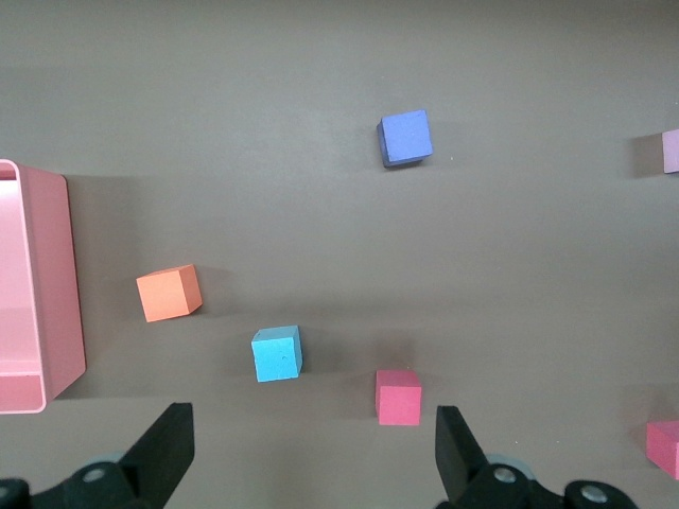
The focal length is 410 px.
Query: Checking: how far is the resting block located at (397, 387) from my camera right now? (Unit: centimetres) No need to be exact. Spell it out.
Result: fifty-eight centimetres
Query: The blue block located at (277, 349) is on the left or the right of the end effector?
Result: left
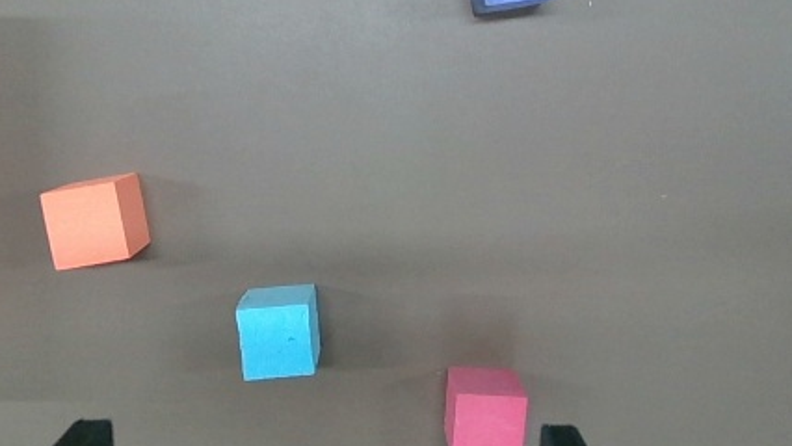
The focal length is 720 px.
Query: Checking: how far is the resting block located at (484, 396) from my camera right now? (Unit: centimetres) No need to be exact. Spell it out.
Result: fifty-eight centimetres
Query: The resting block located at (484, 396) is on the left or the right of the end effector?
Result: right
